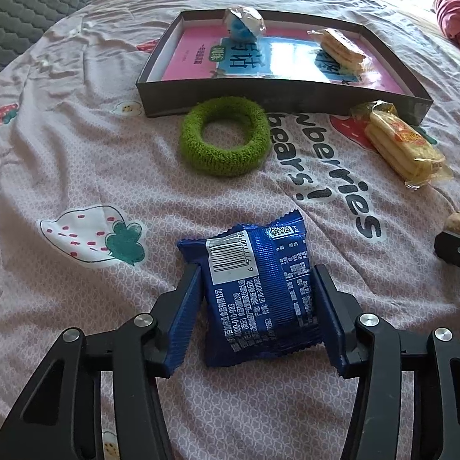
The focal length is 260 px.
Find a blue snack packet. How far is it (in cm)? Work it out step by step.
Position in the image: (261, 293)
Edges: (206, 302), (311, 277)
Span in pixels = sqrt((311 - 206)^2 + (302 - 277)^2) = 108 px
Physical span ≈ 5.0 cm
Depth = focal length * physical span / span in pixels = 260 * 5.0 / 108 = 12.0 cm
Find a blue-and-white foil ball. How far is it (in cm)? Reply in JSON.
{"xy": [244, 22], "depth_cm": 26.1}
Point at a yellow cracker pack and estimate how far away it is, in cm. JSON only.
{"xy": [402, 145], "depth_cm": 17.4}
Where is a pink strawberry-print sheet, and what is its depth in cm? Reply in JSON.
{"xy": [54, 168], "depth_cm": 16.3}
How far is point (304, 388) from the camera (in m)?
0.101
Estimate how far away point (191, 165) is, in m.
0.176
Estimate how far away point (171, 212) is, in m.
0.154
